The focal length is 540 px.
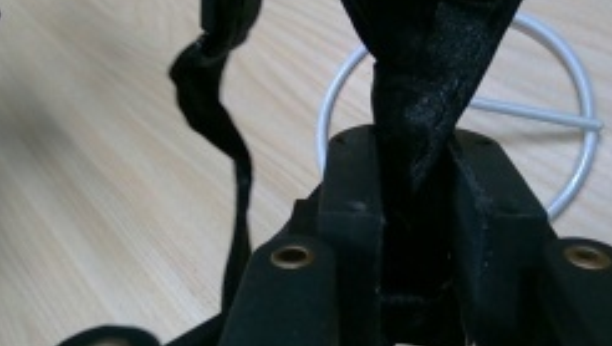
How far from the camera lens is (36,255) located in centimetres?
33.2

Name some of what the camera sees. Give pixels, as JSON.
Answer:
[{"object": "base ring", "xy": [568, 150]}]

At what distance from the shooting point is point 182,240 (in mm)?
296

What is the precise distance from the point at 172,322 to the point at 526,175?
184mm

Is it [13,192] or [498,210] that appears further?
[13,192]

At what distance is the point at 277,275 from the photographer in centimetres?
6.9

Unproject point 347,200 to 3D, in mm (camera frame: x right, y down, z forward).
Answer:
(6, 4, 78)

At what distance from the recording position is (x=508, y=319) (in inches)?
2.97

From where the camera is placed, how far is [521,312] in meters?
0.075

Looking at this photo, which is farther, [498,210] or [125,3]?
[125,3]

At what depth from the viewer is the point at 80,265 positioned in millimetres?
316

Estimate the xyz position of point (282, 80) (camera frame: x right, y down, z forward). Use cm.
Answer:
(-1.3, -5.3, 31.0)

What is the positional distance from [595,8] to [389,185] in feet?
0.733

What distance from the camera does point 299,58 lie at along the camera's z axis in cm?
31.2

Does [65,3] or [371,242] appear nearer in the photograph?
[371,242]

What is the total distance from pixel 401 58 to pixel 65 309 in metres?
0.281

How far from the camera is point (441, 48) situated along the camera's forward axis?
0.267ft

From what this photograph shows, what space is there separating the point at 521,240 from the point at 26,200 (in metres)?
0.345
